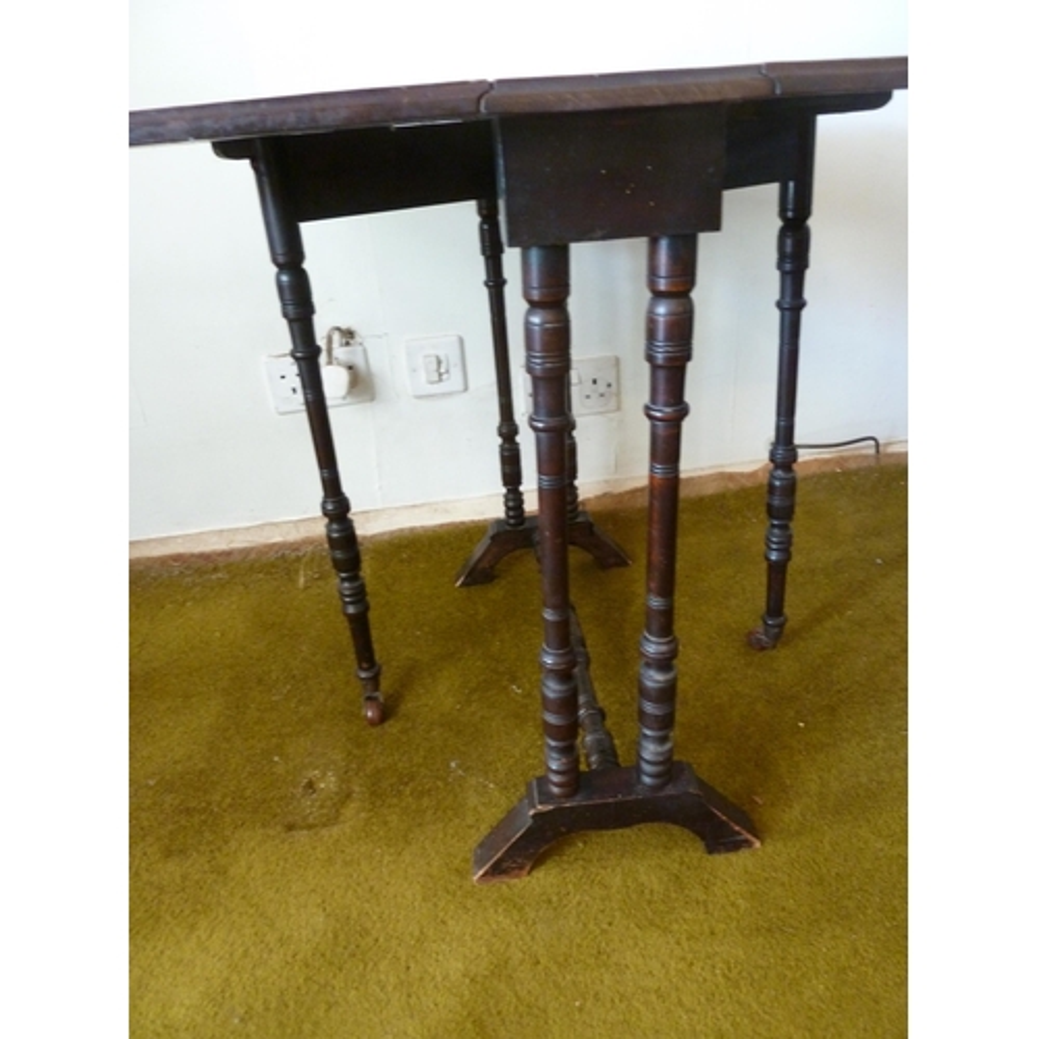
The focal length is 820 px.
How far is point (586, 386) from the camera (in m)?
1.36
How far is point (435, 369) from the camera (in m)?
1.31
